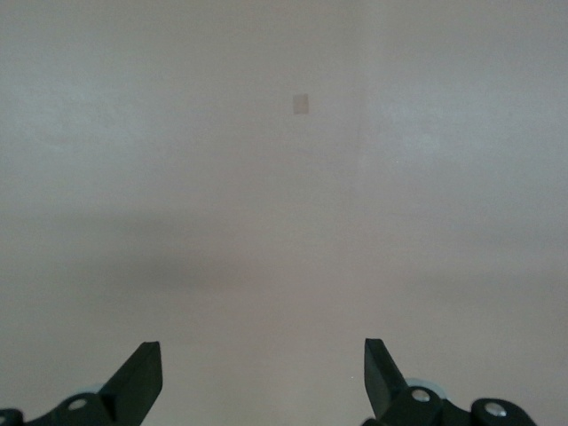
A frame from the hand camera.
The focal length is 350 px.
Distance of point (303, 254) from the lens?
About 0.574 m
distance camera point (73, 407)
About 0.101 m
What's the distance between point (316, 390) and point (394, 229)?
About 0.319 m
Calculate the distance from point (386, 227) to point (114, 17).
About 0.534 m
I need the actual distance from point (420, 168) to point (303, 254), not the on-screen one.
About 0.236 m
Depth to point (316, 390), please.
About 0.612 m
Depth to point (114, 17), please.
About 0.516 m
